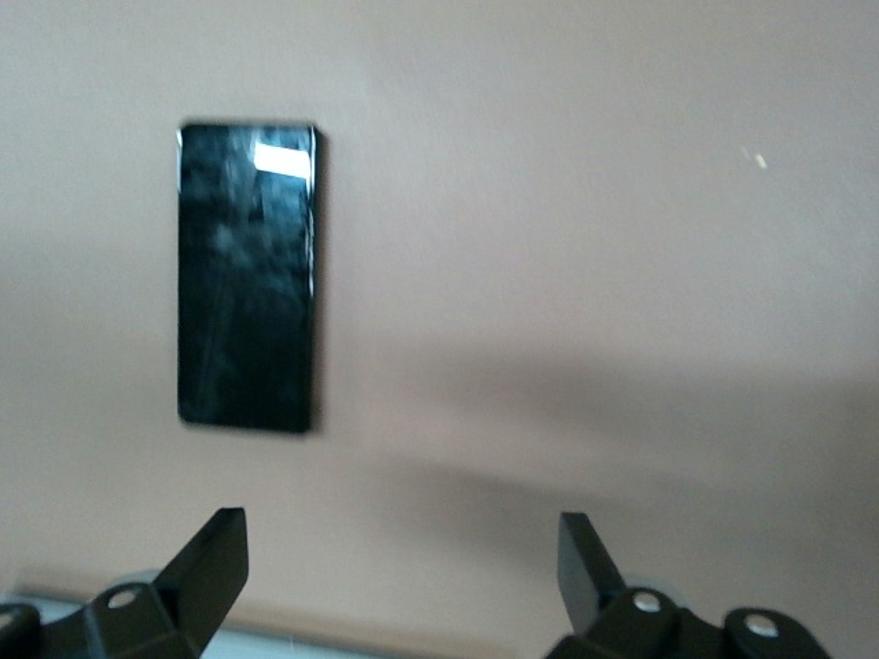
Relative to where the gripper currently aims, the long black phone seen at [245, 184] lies 8.8 centimetres to the left and 12.1 centimetres up.
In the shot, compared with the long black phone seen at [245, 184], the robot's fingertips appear lower.
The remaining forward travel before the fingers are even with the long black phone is 11.9 centimetres.
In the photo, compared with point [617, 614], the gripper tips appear higher.
